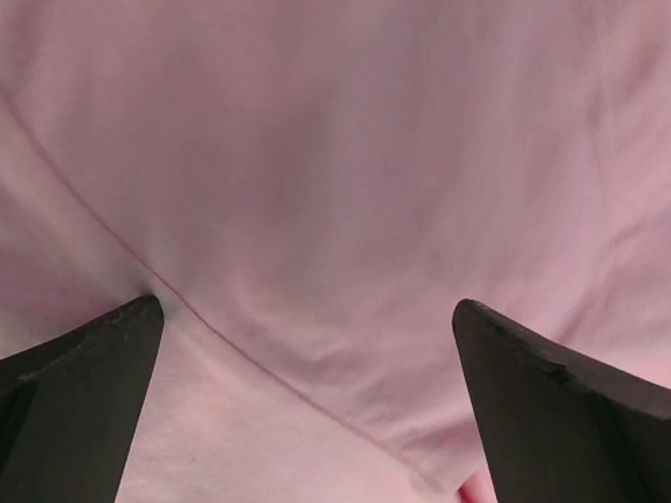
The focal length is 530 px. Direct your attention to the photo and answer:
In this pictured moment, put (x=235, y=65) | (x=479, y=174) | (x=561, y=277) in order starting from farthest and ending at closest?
(x=561, y=277)
(x=479, y=174)
(x=235, y=65)

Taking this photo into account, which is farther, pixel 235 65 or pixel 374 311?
pixel 374 311

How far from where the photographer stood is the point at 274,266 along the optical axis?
0.153m

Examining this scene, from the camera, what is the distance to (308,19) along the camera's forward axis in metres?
0.130

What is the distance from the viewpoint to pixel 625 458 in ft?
0.234

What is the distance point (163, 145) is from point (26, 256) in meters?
0.047

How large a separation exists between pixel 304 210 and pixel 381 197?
23 millimetres

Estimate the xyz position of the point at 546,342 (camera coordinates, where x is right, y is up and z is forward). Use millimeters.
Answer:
(43, -19, 110)

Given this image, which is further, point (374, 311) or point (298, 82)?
point (374, 311)

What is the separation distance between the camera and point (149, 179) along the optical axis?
5.32 inches

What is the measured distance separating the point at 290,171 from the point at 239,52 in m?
0.033

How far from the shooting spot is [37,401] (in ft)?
0.275

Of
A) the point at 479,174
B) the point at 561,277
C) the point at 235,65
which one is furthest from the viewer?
the point at 561,277

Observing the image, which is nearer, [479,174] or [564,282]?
[479,174]

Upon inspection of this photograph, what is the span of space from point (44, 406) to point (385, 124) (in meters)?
0.106

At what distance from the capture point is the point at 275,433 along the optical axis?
176mm

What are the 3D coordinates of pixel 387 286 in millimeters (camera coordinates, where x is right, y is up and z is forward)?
(16, -11, 167)

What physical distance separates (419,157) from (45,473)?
0.386ft

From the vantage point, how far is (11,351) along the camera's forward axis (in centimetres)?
14.1

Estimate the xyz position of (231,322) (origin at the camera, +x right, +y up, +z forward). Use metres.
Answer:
(-0.031, -0.021, 0.154)

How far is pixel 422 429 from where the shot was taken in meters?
0.186

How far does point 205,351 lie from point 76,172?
0.062m

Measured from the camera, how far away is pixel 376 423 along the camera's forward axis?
0.598ft
